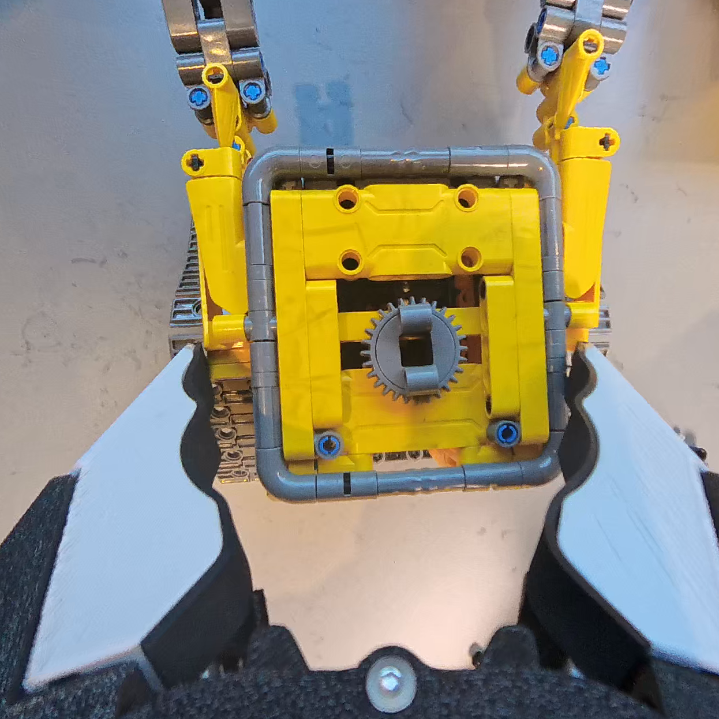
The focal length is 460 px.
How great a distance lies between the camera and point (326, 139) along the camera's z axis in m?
0.24

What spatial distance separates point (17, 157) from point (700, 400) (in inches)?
14.54

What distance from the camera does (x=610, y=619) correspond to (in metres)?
0.06

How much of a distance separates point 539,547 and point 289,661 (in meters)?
0.04

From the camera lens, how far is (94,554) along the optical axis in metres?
0.07

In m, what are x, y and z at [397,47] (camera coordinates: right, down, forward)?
(0.022, -0.160, 0.246)

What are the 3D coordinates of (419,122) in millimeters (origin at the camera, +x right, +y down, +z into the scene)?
(33, -122, 245)

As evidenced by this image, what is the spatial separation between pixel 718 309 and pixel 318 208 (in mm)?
239

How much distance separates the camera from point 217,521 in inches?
2.98

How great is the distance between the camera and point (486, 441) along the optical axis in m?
0.13

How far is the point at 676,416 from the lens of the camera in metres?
0.24

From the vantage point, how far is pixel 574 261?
0.427 ft

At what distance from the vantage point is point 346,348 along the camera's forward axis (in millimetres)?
134

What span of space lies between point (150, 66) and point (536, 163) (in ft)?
0.69

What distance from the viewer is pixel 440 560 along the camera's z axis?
9.25 inches

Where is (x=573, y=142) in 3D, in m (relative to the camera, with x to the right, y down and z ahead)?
(0.062, -0.062, 0.131)
